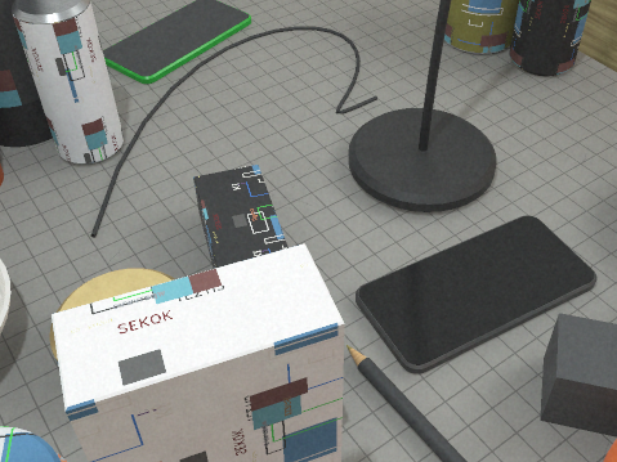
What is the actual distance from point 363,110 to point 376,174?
0.353 feet

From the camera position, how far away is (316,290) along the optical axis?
25.6cm

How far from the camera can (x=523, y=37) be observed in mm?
661

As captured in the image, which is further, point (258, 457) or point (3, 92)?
point (3, 92)

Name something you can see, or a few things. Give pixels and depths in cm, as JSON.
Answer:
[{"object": "phone", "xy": [473, 292], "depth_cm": 49.2}]

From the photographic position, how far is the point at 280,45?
0.723 meters

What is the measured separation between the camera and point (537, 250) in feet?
1.696

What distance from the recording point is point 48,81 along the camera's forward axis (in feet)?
1.779

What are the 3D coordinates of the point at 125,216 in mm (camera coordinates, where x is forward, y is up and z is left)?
(560, 11, 136)

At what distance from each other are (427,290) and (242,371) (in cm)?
26.9

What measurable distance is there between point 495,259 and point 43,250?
320mm

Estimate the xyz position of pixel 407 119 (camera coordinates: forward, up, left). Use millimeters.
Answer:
(609, 93, -82)

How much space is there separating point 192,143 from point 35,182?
126 mm

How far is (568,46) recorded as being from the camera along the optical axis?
65.3cm

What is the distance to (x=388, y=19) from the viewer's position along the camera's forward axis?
2.478 ft

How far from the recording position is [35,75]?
0.545 metres
